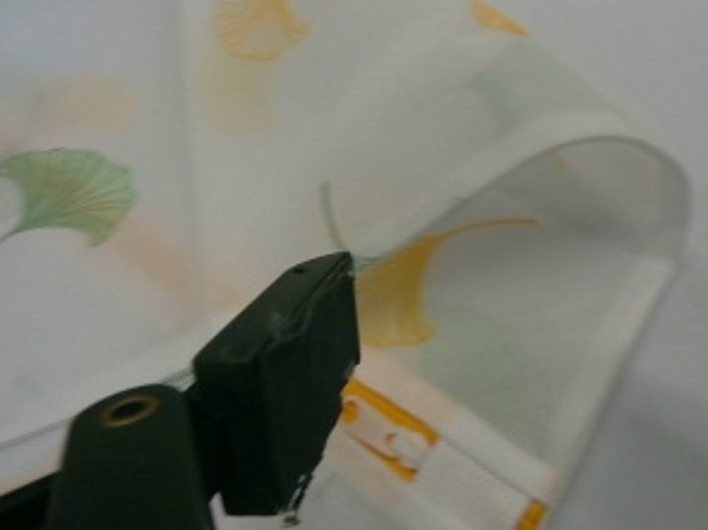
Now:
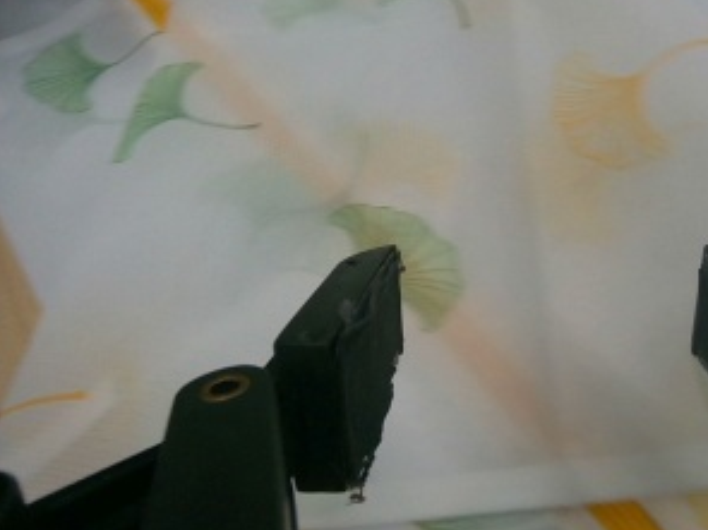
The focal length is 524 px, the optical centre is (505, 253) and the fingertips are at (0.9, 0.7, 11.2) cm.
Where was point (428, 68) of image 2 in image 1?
[108, 22]
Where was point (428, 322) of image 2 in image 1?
[96, 237]
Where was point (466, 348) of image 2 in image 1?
[136, 251]
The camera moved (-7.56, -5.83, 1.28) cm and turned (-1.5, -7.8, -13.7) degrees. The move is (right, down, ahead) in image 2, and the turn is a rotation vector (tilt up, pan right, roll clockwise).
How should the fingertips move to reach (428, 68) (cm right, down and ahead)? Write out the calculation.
Match in image 1: (108, 22)
Lens distortion: small
Corrected for the turn = (108, 22) rotated by (1.5, 7.8, 13.7) degrees = (266, -49)
Shift in x = 266 - 428 = -162 px
Pixels from centre = 266 - 505 = -239 px
Depth = (focal length × move right - pixels from centre × move ahead) / shift = (524 × (-7.56) - (-239) × 1.28) / (-162) = (-3961.44 - (-305.92)) / (-162) = -3655.52 / (-162) = 22.6 cm
Right of the camera = (x - centre x) × depth / focal length = (428 - 505) × 22.6 / 524 = -3.3 cm
Down from the camera = (y - centre y) × depth / focal length = (68 - 253) × 22.6 / 524 = -8.0 cm
Offset = (right, down, depth) - fingertips = (-3.3, -8.0, 22.6) - (0.9, 0.7, 11.2) = (-4.2, -8.7, 11.4) cm
Between the fingers? no
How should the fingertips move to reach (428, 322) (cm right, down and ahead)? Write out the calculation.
Match in image 1: (96, 237)
Lens distortion: small
Corrected for the turn = (96, 237) rotated by (1.5, 7.8, 13.7) degrees = (214, 145)
Shift in x = 214 - 428 = -214 px
Pixels from centre = 214 - 505 = -291 px
Depth = (focal length × move right - pixels from centre × move ahead) / shift = (524 × (-7.56) - (-291) × 1.28) / (-214) = (-3961.44 - (-372.48)) / (-214) = -3588.96 / (-214) = 16.8 cm
Right of the camera = (x - centre x) × depth / focal length = (428 - 505) × 16.8 / 524 = -2.5 cm
Down from the camera = (y - centre y) × depth / focal length = (322 - 253) × 16.8 / 524 = 2.2 cm
Offset = (right, down, depth) - fingertips = (-2.5, 2.2, 16.8) - (0.9, 0.7, 11.2) = (-3.4, 1.5, 5.6) cm
Between the fingers? no
